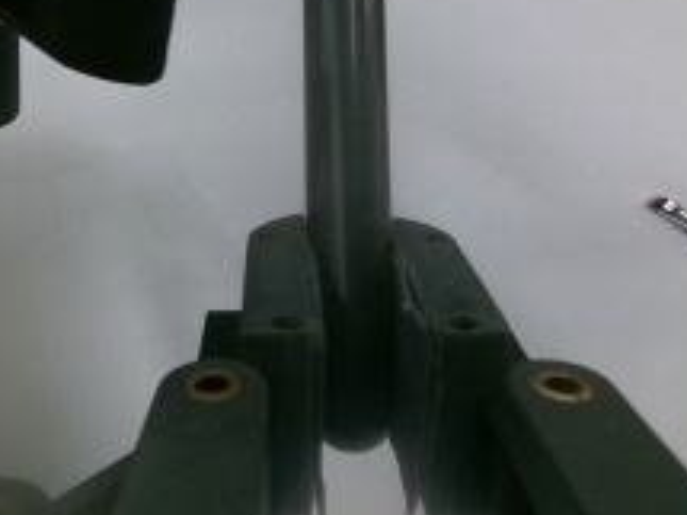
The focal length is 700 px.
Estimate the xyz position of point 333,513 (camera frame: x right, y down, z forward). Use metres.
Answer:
(-0.003, 0.066, 0.183)

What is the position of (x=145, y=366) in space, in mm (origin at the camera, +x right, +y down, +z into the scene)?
(-64, 35, 221)

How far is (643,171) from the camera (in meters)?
0.281

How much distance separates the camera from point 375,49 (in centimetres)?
8.3

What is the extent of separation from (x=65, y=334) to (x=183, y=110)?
0.481 ft

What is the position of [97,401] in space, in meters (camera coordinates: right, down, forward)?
(-0.077, 0.045, 0.212)

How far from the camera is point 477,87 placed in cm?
33.6

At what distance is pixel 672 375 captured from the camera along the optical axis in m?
0.209

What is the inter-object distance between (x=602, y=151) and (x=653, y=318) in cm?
9.0

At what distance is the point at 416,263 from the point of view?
8.2 centimetres

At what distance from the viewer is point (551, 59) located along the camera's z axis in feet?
1.153

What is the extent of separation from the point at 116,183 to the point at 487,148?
161mm

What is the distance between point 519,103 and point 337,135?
260mm

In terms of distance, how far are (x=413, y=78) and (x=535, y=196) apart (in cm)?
10.7

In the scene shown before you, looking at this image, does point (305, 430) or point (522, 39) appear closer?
point (305, 430)

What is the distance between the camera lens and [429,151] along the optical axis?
0.299 metres

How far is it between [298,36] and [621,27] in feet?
0.563

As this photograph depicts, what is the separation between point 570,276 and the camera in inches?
9.48

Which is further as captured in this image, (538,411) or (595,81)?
(595,81)

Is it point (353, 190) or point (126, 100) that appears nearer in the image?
point (353, 190)

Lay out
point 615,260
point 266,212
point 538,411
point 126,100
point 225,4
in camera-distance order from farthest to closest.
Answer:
point 225,4 > point 126,100 > point 266,212 > point 615,260 > point 538,411

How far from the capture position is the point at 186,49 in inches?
15.34

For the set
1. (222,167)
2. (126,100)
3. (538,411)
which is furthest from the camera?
(126,100)
